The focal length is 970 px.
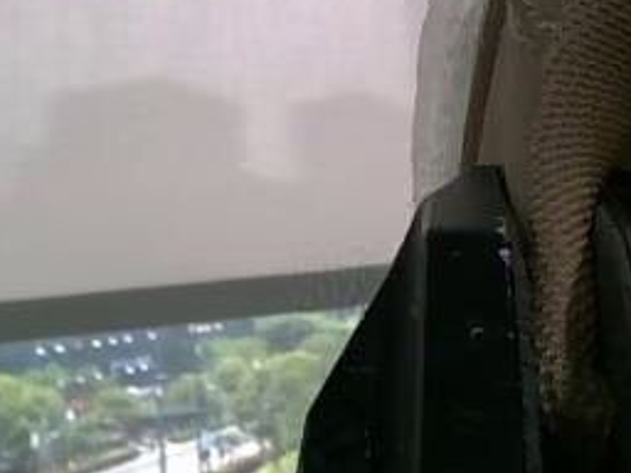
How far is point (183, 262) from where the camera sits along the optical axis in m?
0.742

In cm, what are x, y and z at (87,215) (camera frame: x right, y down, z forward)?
(-16.3, -1.8, 73.5)

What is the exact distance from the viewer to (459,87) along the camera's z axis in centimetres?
10.7

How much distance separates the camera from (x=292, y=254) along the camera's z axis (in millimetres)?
747

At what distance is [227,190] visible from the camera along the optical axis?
742 mm

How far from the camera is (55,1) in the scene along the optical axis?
2.379 ft

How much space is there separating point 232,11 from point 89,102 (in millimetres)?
125

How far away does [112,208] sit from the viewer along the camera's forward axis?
2.415ft

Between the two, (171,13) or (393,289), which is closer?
(393,289)

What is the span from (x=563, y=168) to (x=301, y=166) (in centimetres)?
66.6

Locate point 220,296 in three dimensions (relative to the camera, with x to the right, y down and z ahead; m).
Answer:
(-0.067, 0.042, 0.745)

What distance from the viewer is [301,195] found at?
74.6cm

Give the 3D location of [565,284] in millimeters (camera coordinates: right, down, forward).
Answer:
(21, 4, 79)

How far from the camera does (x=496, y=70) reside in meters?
0.091

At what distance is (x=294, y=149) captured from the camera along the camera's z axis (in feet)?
2.441

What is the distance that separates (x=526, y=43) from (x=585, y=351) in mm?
27

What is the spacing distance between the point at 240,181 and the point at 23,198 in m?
0.154

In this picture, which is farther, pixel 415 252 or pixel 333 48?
pixel 333 48

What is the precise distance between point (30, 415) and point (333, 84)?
1.063 ft

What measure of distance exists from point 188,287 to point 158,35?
18.8 cm
